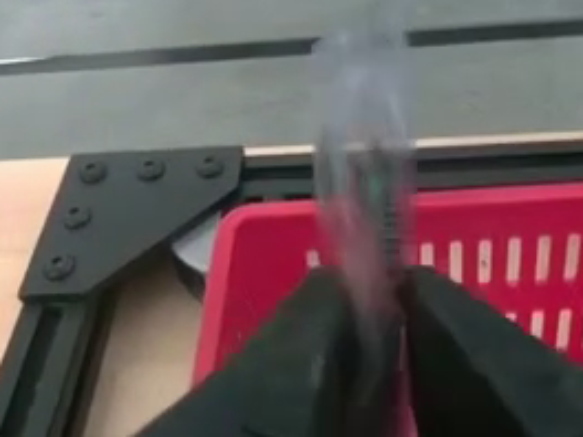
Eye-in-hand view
The estimated depth of the point at column 168, row 118 from the camera is 1.73 m.
Of the point at column 261, row 91 and the point at column 469, row 431, the camera is closer to the point at column 469, row 431.
The distance between the camera and the point at column 473, row 32 comes out to 1.84 m.
In this photo, of the point at column 182, row 3 and the point at column 482, row 126, the more distant one is the point at column 182, row 3.
The depth of the point at column 78, row 107 is 1.81 m.
The distance of the point at column 469, row 431 from the point at column 78, row 107 is about 1.85 m.
A straight line from the point at column 182, row 3 to the point at column 168, row 118 would be 0.56 m long.
